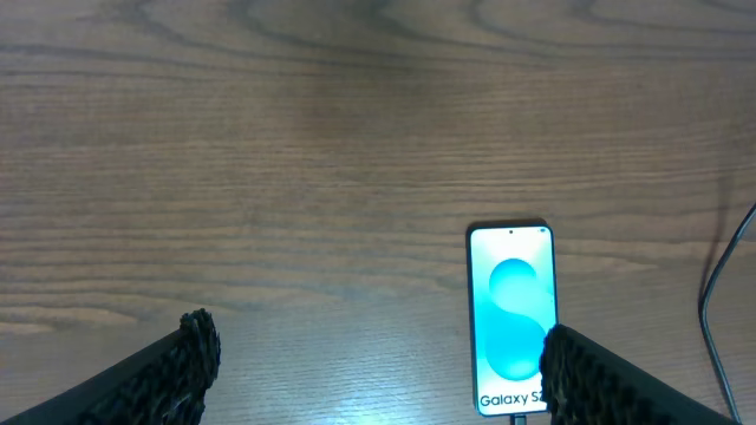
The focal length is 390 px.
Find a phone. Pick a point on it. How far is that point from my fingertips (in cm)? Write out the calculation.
Where the fingertips would meet: pixel (376, 348), depth: about 9.5 cm
Phone: pixel (510, 246), depth: about 32.5 cm
Forward = object depth - fingertip depth = 32.5 - 9.5 = 23.0 cm
Right of the fingertips: about 11.1 cm
Down from the fingertips: about -0.6 cm
Straight-line distance = sqrt(forward^2 + right^2 + down^2) = sqrt(23.0^2 + 11.1^2 + (-0.6)^2) = 25.5 cm
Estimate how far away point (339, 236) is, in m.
0.319
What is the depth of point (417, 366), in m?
0.320
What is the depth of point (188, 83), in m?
0.314
